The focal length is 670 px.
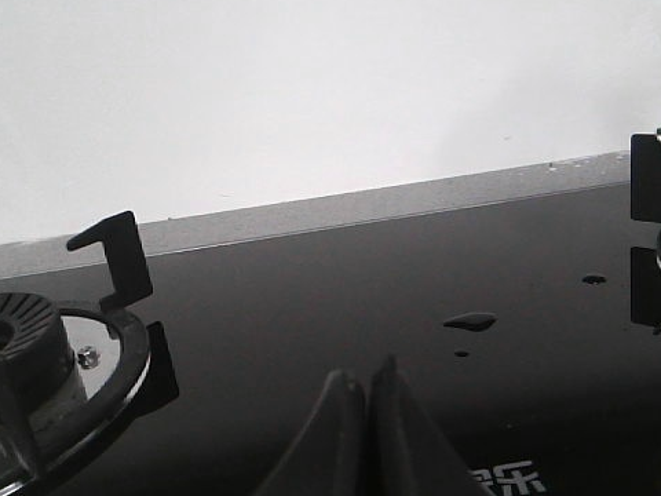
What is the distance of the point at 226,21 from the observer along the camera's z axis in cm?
50.8

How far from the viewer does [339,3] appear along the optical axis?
1.674 ft

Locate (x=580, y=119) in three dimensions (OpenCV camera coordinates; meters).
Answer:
(0.210, -0.108, 0.557)

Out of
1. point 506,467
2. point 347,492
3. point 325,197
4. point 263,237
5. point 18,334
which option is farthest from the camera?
point 325,197

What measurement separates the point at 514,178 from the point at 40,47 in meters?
0.373

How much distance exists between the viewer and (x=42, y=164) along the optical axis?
54.0 centimetres

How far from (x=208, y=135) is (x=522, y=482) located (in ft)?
1.285

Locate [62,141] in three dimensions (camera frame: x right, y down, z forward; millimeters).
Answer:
(-206, -83, 534)

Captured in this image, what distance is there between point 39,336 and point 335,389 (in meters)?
0.240

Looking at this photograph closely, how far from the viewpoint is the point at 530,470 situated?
0.227 metres

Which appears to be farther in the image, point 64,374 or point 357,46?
point 357,46

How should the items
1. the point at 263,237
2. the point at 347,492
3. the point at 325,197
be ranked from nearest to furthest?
the point at 347,492
the point at 263,237
the point at 325,197

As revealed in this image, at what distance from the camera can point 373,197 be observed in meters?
0.542

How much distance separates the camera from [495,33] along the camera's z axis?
20.79 inches

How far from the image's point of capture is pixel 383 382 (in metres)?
0.104

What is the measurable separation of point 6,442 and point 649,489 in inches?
9.22

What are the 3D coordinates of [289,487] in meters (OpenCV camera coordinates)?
(-0.004, 0.025, 0.073)

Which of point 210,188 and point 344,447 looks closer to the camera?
point 344,447

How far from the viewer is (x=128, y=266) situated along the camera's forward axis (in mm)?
373

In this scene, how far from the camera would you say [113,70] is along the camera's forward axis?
1.692 ft

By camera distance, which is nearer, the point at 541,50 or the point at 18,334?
the point at 18,334

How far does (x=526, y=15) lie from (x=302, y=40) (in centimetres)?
17.9

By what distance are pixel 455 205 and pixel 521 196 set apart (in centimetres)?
5.0
